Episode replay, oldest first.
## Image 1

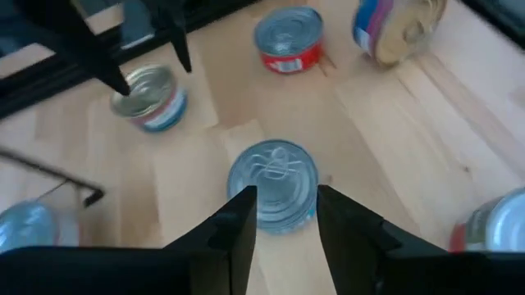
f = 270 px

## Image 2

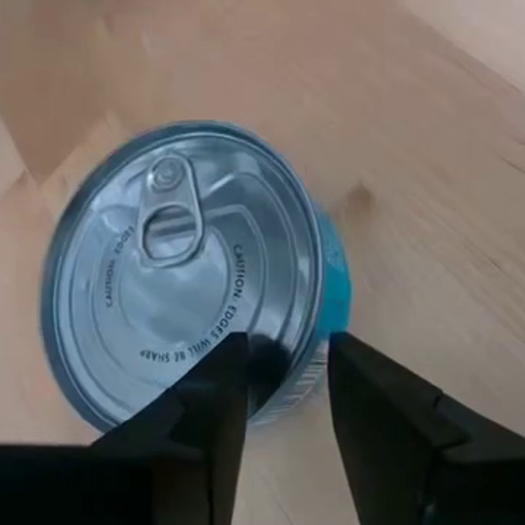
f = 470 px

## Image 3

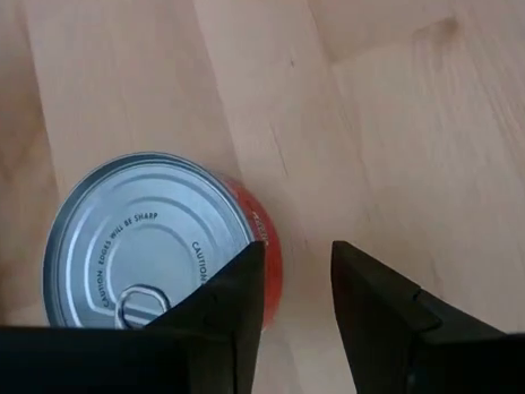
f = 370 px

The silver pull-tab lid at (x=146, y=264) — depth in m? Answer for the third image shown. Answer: 0.118 meters
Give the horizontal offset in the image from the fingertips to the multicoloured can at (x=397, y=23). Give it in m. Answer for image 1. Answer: right: 0.119 meters
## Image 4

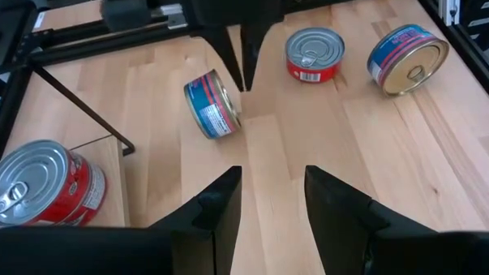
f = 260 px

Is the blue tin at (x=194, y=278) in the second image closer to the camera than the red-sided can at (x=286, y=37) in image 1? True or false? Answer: true
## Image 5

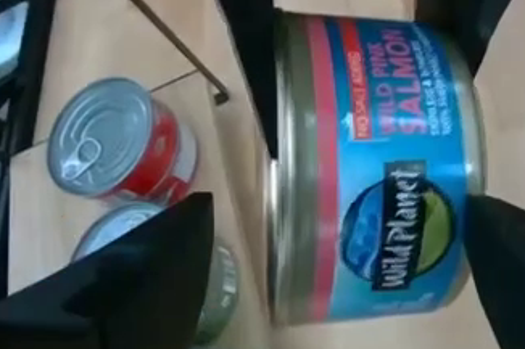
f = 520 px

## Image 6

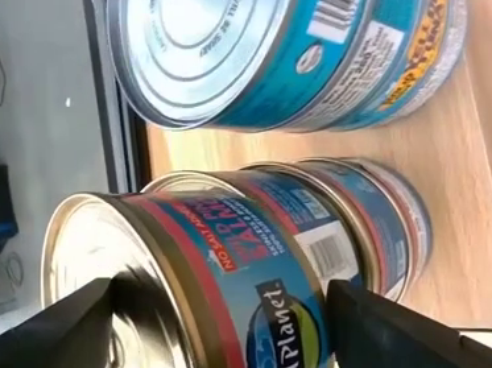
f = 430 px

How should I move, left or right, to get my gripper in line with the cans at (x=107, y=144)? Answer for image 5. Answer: left
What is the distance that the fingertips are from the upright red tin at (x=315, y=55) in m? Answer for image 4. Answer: 0.309 meters
